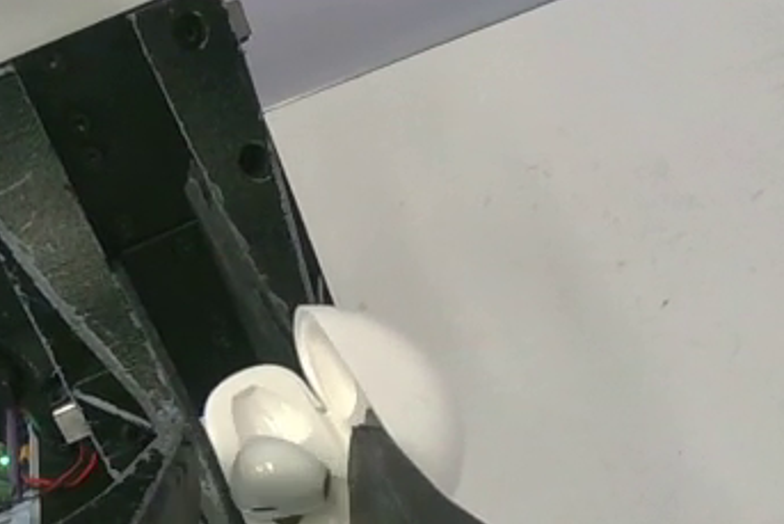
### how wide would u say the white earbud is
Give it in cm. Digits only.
1.7

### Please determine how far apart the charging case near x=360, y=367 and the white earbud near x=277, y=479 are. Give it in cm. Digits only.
2.4

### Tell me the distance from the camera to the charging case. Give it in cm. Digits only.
15.2

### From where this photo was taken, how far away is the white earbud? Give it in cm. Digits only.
14.8

